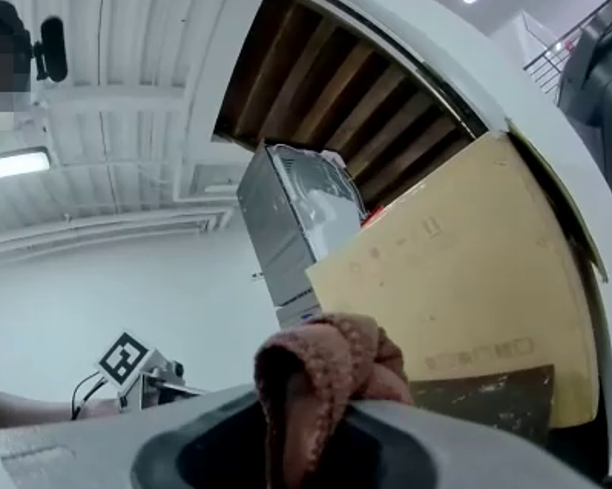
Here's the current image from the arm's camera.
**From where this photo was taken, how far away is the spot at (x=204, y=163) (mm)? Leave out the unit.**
2020

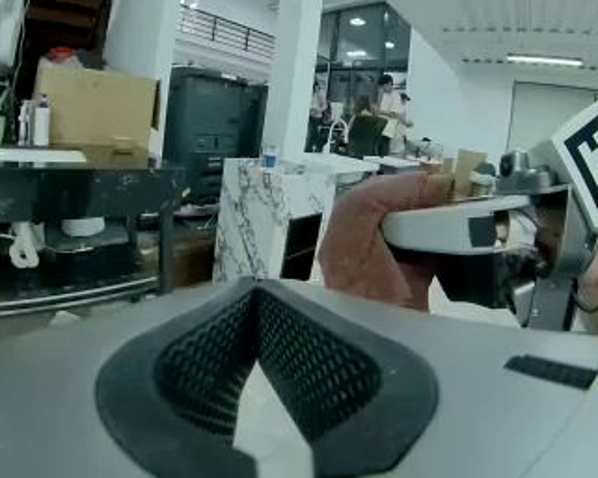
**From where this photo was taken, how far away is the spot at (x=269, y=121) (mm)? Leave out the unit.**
1867

